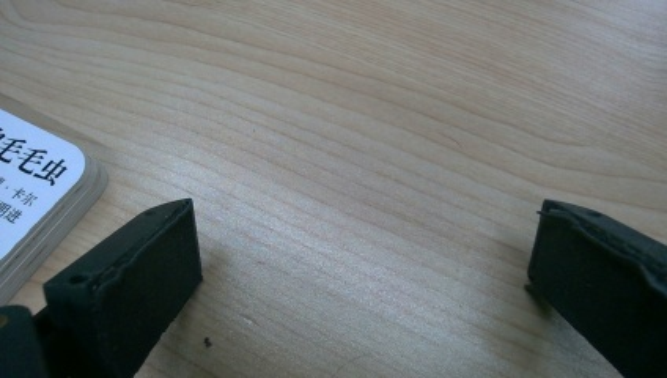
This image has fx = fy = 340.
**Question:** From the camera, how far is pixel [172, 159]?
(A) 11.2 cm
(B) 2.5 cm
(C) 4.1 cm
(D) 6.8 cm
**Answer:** A

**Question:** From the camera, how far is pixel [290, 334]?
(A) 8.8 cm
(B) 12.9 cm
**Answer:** A

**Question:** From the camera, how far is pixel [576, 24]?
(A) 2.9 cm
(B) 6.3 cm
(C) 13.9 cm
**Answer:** C

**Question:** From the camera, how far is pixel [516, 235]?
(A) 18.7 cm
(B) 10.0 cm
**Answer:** B

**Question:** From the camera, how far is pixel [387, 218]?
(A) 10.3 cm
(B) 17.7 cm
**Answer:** A

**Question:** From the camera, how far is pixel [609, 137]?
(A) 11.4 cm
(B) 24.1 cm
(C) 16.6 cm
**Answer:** A

